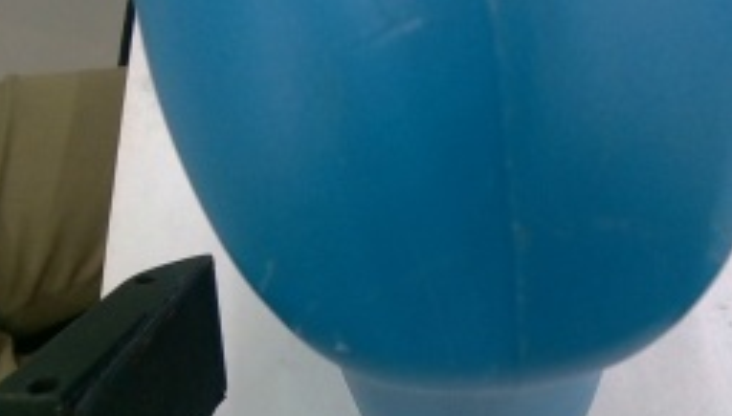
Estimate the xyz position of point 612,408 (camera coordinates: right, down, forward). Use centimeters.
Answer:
(7.3, 5.9, 17.5)

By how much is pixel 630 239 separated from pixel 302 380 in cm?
16.8

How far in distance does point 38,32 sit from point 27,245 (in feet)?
3.080

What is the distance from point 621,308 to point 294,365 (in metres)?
0.168

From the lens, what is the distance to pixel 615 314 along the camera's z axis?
0.133ft

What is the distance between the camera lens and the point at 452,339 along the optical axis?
0.042 m

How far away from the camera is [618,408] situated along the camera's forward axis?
0.572 ft

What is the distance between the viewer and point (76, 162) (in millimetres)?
426

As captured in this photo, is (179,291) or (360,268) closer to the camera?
(360,268)

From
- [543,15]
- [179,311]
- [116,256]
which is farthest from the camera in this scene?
[116,256]

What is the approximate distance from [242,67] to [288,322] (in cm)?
1.8

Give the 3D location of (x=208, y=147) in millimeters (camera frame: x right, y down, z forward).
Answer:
(-11, -4, 44)

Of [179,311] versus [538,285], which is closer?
[538,285]

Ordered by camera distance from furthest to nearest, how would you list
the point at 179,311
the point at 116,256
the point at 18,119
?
1. the point at 18,119
2. the point at 116,256
3. the point at 179,311

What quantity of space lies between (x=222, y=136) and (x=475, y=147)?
0.056ft

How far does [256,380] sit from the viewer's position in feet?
0.646

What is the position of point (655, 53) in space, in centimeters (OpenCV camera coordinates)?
(1.7, -0.9, 3.6)

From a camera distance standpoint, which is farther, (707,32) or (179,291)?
(179,291)

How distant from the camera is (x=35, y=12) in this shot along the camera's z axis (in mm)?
1242

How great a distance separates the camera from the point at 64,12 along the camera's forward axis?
1.227 metres

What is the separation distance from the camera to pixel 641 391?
0.577 feet

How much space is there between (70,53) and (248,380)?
1130 mm

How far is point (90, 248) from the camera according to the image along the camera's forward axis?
17.11 inches
